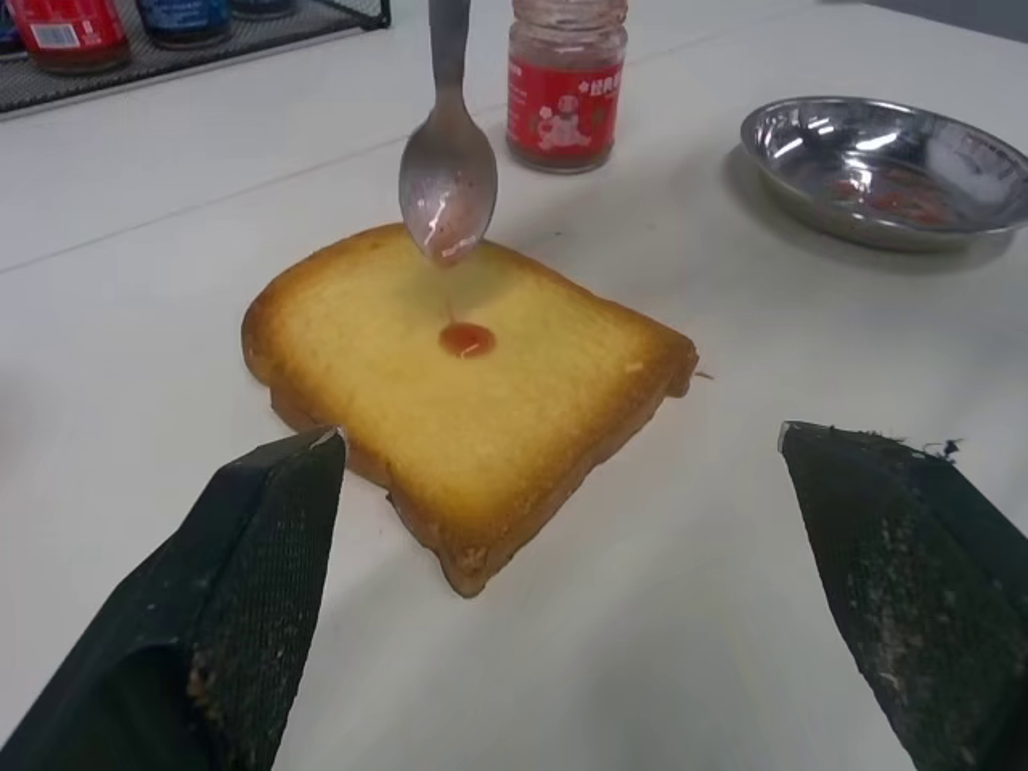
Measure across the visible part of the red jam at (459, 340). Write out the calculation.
Real size ≈ 1.8 cm
Opposite edges: (439, 340), (495, 340)
Size in pixels = 495 − 439 = 56 px
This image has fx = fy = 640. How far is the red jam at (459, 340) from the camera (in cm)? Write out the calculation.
Depth = focal length × real size / size in pixels = 640 × 1.8 / 56 = 20.6 cm
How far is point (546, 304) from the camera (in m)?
0.221
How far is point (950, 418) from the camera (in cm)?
21.6
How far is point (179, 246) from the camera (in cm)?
26.9
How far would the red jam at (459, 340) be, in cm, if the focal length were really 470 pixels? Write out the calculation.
Depth = focal length × real size / size in pixels = 470 × 1.8 / 56 = 15.1 cm
